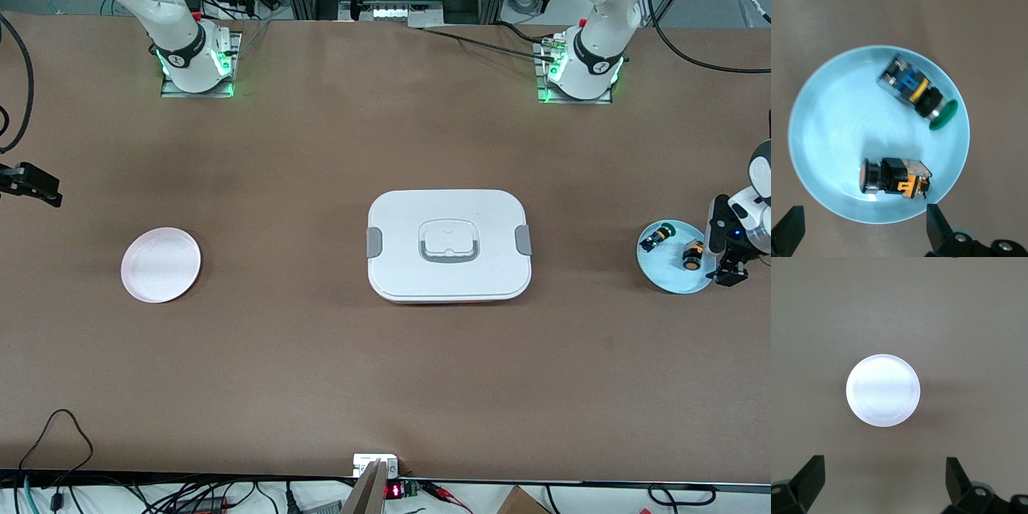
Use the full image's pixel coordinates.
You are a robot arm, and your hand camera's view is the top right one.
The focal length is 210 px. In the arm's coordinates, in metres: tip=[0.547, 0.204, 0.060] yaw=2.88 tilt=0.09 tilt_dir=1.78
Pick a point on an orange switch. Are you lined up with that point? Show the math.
Orange switch: pixel (891, 175)
Where the gripper would land: (867, 190)
Gap right in the image ≈ 0.024 m
Gap up in the image ≈ 0.013 m
Image right, in the arm's axes = (cos(yaw), sin(yaw)) = (cos(2.88), sin(2.88)) = (-0.966, 0.259)
Image up, in the arm's axes = (-sin(yaw), cos(yaw)) = (-0.259, -0.966)
Move = gap right × image right + gap up × image up = 0.024 × (-0.966, 0.259) + 0.013 × (-0.259, -0.966) = (-0.027, -0.006) m
New position = tip + move = (0.547, 0.204) + (-0.027, -0.006) = (0.520, 0.198) m
Distance to move = √((-0.027)² + (-0.006)²) = 0.028 m
Lined up (within 0.02 m)? 0.028 ≥ 0.02, so no
